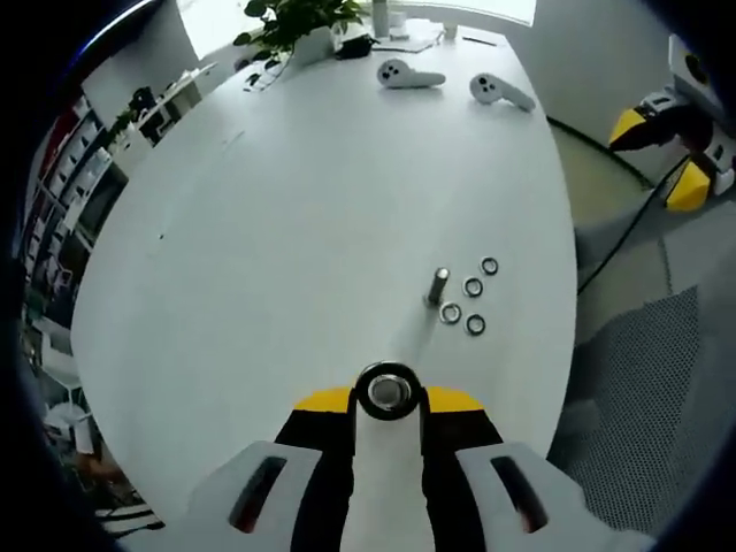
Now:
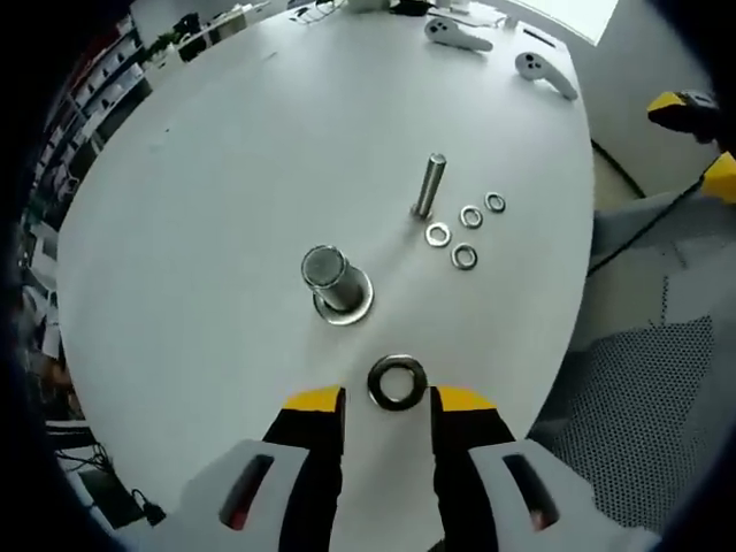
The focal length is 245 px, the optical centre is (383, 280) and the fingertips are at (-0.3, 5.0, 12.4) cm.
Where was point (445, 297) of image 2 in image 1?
[466, 361]
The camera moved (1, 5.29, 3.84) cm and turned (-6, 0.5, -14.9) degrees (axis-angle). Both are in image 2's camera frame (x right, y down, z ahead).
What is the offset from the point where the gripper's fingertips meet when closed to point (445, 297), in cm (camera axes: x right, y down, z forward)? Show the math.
Same point in image 1: (466, 361)
Lens distortion: too large to triangulate
Estimated depth ~ 15.9 cm
Right of the camera = (x - centre x) * depth / focal length = (445 - 383) * 15.9 / 245 = 4.0 cm
Down from the camera = (y - centre y) * depth / focal length = (297 - 280) * 15.9 / 245 = 1.1 cm
Offset = (right, down, depth) - fingertips = (4.0, 1.1, 15.9) - (-0.3, 5.0, 12.4) = (4.3, -3.9, 3.5) cm
Is that point where the fingertips would close? no
